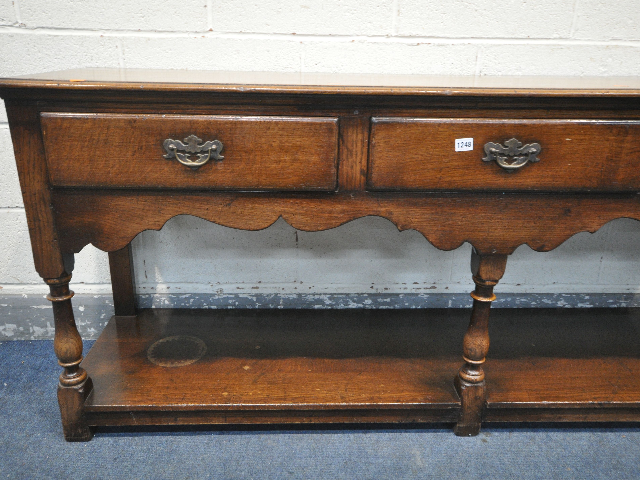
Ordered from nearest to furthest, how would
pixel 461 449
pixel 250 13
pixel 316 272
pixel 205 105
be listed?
1. pixel 205 105
2. pixel 461 449
3. pixel 250 13
4. pixel 316 272

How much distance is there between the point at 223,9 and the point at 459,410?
133 centimetres

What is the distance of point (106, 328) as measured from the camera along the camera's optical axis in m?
1.55

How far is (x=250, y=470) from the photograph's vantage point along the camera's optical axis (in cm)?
114

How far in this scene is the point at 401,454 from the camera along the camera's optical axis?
3.93 feet

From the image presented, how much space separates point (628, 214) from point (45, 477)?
1.45 m

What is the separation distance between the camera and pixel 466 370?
1216 millimetres

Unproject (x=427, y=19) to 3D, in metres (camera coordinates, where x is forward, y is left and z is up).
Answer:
(1.47, -0.33, 0.68)

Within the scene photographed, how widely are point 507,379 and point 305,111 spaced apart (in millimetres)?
911

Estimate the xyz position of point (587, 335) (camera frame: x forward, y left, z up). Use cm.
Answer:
(154, -86, -31)

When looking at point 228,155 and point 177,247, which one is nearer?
point 228,155

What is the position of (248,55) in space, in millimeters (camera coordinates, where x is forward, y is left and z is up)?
(1488, 222, 575)

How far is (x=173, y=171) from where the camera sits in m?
1.00

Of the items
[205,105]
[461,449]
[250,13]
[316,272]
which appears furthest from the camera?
[316,272]

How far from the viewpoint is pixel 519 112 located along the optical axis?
99cm

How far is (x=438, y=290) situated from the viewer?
174cm

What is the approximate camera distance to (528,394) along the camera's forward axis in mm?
1252

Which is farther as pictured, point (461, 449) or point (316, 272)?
point (316, 272)

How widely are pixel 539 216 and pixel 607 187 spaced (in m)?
0.15

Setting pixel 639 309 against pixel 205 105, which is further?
pixel 639 309

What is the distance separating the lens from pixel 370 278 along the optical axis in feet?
5.66

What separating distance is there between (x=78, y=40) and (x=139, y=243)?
66 centimetres

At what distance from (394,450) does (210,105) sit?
939mm
